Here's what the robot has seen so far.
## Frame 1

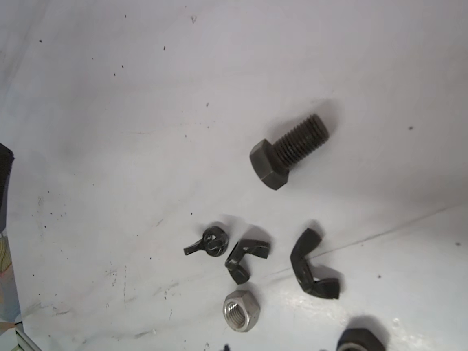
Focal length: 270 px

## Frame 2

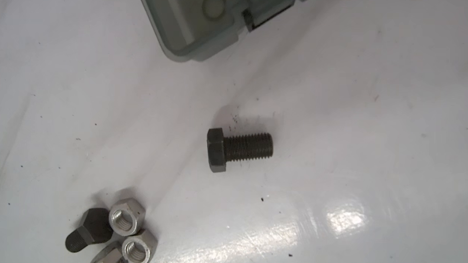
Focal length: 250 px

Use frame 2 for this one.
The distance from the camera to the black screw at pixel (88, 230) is 17.9 centimeters.
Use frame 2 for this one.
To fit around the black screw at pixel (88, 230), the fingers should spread 2.1 centimeters.
